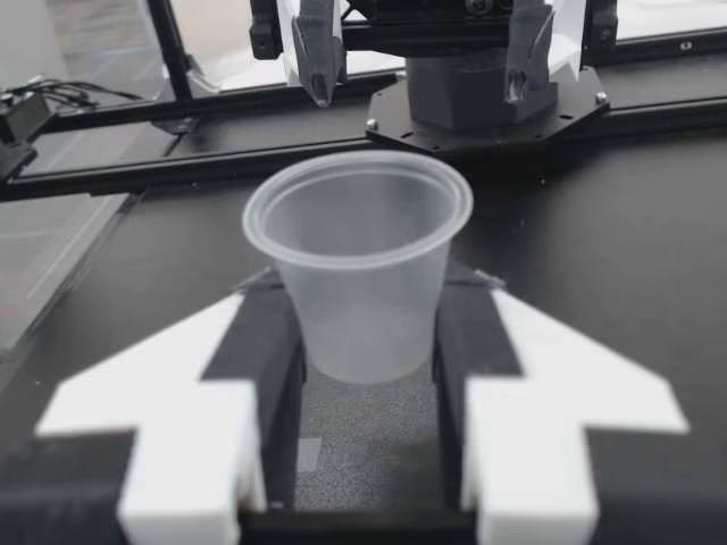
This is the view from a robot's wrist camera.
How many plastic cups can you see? There is one plastic cup.
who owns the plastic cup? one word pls Unknown
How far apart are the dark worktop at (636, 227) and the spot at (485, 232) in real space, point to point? 10 centimeters
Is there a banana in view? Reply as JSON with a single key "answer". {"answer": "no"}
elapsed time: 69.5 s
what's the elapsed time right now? 69.5 s
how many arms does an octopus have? An octopus has eight arms.
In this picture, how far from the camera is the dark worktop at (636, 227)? 47 centimeters
